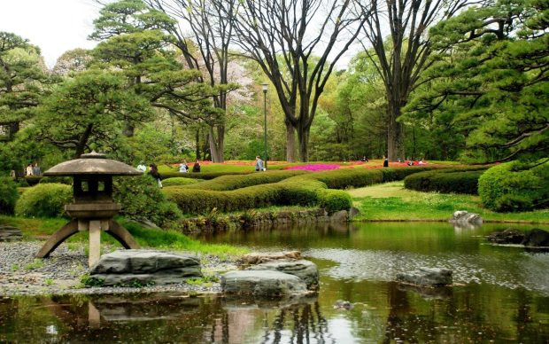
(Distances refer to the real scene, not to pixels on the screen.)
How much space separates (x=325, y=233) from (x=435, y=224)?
18.2 ft

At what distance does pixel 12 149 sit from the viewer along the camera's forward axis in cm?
1441

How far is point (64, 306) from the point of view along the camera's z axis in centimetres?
827

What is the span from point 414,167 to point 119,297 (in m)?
27.1

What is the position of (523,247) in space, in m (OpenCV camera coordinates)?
(6.83, 2.08, 15.70)

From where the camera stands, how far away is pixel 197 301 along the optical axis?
344 inches

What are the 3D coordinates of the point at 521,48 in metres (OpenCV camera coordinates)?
(6.20, -3.11, 14.40)

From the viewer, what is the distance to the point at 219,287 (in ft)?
32.1

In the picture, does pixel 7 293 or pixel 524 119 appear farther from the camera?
pixel 524 119

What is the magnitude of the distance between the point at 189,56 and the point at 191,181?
1337cm

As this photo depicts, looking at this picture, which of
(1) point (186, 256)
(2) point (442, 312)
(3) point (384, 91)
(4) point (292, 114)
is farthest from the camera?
(3) point (384, 91)

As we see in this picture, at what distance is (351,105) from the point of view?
60.3 meters

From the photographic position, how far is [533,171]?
632 inches

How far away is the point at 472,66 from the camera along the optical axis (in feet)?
75.5

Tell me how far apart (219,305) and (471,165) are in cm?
2518

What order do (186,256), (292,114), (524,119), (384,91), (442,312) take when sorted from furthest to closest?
1. (384,91)
2. (292,114)
3. (524,119)
4. (186,256)
5. (442,312)

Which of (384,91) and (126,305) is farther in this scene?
(384,91)

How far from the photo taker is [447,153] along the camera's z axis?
56.9 meters

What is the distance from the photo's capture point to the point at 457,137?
40906 millimetres

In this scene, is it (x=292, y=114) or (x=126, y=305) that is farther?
(x=292, y=114)

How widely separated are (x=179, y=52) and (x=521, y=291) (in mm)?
33388

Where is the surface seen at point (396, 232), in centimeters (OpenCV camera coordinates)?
(422, 210, 1983)

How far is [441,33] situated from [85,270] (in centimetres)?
1857
